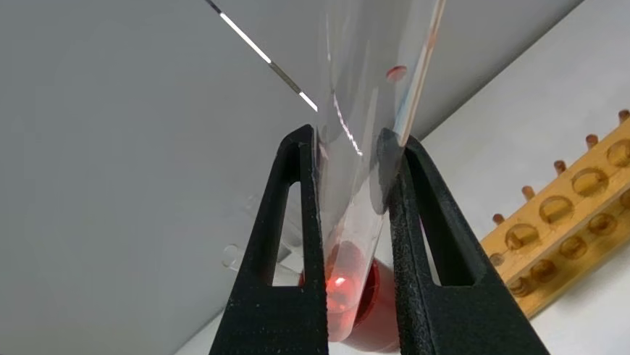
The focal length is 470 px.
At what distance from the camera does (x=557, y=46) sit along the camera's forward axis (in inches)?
19.01

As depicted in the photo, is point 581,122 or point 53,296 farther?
point 53,296

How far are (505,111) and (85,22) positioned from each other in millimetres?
397

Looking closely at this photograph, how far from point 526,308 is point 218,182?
298mm

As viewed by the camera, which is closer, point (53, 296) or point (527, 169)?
point (527, 169)

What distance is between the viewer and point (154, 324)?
0.561 metres

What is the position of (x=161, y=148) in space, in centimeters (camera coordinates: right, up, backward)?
(-13.9, 2.7, -42.1)

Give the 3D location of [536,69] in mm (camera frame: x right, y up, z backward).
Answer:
(232, 113, -485)

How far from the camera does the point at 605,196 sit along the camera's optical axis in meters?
0.308

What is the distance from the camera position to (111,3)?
331 mm

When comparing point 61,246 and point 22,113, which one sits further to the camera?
point 61,246

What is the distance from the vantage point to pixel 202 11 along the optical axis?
359 millimetres

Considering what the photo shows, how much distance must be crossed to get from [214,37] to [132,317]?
1.133ft

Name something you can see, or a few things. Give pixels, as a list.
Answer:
- red-pigment test tube [374, 88]

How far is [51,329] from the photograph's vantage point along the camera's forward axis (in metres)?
0.502

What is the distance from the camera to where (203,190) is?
0.469 m

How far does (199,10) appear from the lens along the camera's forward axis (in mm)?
358

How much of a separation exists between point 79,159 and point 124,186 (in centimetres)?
4.9
